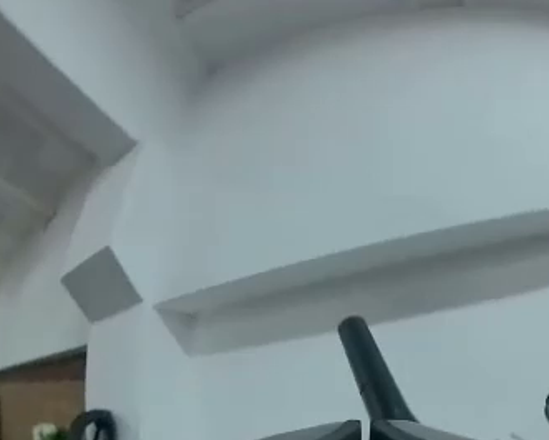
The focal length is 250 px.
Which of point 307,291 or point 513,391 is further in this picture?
point 307,291

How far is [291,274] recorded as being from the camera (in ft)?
2.008

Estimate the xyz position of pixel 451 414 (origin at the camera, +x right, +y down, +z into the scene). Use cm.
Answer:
(38.0, 43.0, 34.8)

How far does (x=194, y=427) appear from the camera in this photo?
0.642 meters

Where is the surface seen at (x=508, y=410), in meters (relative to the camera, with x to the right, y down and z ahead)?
(0.507, 0.411, 0.281)

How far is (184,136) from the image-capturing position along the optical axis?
136.4 centimetres

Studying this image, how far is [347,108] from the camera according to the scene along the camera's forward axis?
0.909m

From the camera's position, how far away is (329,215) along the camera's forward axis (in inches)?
25.65

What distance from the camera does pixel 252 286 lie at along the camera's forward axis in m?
0.667

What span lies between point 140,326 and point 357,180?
76.6 centimetres

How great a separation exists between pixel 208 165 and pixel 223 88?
2.439ft

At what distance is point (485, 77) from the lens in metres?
0.767

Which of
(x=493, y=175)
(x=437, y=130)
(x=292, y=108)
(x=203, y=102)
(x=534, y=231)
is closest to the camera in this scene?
(x=534, y=231)

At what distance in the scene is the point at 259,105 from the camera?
120.1 cm

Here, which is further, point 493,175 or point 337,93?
point 337,93

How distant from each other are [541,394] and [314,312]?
657 mm

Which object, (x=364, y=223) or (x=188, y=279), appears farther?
(x=188, y=279)

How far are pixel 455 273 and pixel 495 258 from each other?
13.0 centimetres

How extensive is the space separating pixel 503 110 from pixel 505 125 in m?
0.094

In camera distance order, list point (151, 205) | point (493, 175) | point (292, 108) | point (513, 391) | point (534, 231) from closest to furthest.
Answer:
point (513, 391), point (534, 231), point (493, 175), point (151, 205), point (292, 108)

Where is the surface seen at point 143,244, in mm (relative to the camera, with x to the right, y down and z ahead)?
(-434, 63, 855)

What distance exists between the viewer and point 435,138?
25.92 inches

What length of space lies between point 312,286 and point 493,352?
0.524 metres
